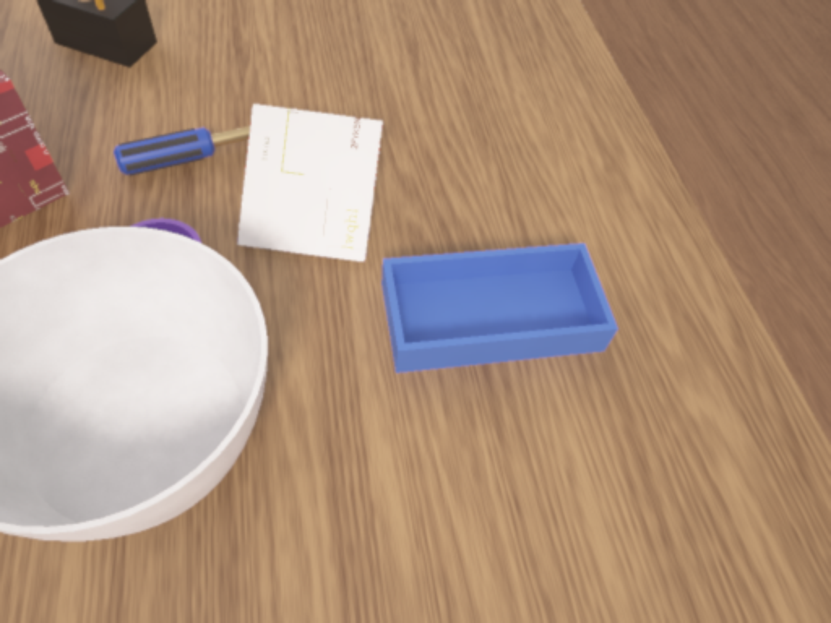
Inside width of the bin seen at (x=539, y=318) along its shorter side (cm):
6.2
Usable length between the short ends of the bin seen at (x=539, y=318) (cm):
13.3
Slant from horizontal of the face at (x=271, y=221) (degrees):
38
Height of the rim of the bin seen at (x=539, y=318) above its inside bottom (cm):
2.3
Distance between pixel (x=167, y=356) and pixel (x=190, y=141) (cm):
18.0
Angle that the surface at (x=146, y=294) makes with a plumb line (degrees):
18
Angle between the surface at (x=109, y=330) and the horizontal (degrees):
68
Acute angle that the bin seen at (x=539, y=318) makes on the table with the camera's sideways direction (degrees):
9
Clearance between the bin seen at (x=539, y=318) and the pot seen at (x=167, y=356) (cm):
8.3
